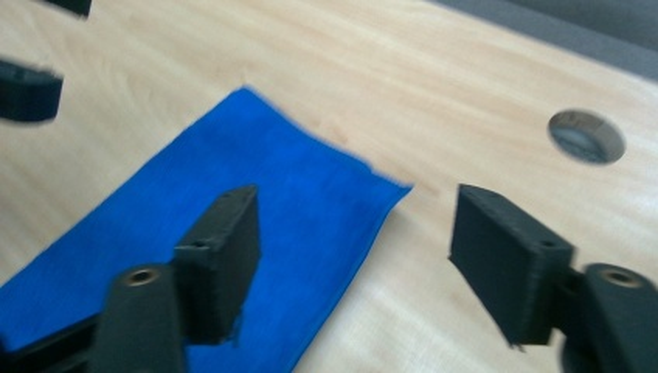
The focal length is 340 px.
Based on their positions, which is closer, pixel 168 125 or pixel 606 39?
pixel 168 125

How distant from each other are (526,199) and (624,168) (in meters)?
0.07

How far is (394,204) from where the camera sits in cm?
19.6

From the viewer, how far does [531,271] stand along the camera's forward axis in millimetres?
69

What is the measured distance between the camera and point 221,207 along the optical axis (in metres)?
0.09

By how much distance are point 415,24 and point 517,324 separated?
29.6 centimetres

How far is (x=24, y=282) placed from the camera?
18.2 centimetres

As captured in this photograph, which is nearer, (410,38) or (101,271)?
(101,271)

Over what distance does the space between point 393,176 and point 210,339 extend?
0.17 metres

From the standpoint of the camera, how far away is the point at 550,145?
233 millimetres

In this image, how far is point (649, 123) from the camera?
242mm

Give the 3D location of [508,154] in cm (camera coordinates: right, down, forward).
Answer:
(12.4, -2.2, 23.0)

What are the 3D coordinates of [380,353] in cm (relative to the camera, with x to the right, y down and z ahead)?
(2.7, 8.4, 16.9)

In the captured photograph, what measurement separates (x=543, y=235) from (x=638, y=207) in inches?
7.83

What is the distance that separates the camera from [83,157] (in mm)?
236

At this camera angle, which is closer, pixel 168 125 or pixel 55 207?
pixel 55 207

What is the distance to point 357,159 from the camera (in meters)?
0.23

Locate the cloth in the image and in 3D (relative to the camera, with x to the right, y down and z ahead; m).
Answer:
[294, 216], at (-0.021, 0.018, 0.207)
